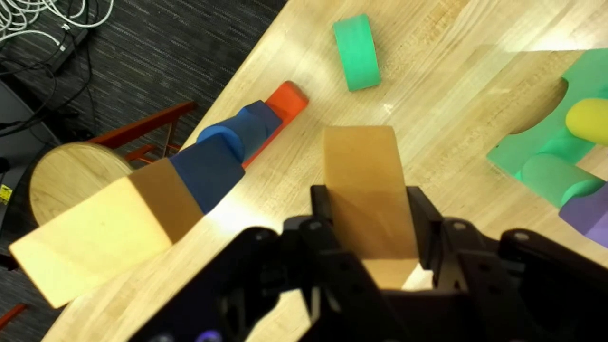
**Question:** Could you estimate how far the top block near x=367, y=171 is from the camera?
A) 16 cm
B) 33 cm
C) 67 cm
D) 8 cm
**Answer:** A

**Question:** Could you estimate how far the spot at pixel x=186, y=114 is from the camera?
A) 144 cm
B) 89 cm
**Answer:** A

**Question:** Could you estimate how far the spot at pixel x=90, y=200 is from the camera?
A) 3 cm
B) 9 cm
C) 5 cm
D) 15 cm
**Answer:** D

